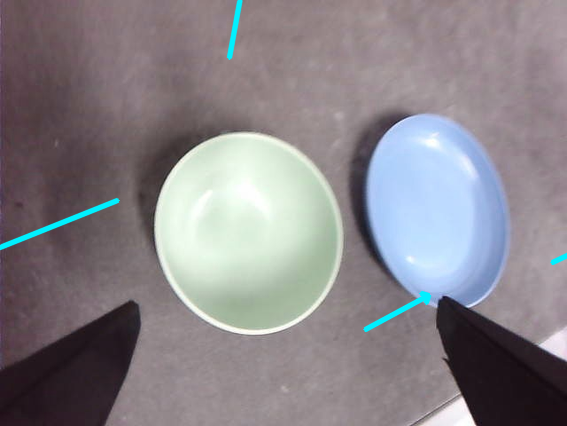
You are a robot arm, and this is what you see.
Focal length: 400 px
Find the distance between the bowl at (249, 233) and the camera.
about 0.319 m
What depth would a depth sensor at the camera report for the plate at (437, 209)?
about 0.436 m
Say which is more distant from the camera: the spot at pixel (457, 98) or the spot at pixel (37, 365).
the spot at pixel (457, 98)
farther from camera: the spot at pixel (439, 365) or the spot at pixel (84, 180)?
the spot at pixel (439, 365)
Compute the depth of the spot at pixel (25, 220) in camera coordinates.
about 0.256 m
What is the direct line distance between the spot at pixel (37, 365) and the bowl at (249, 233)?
about 0.236 m
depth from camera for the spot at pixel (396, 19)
about 0.462 m
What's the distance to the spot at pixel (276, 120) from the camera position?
about 0.360 m
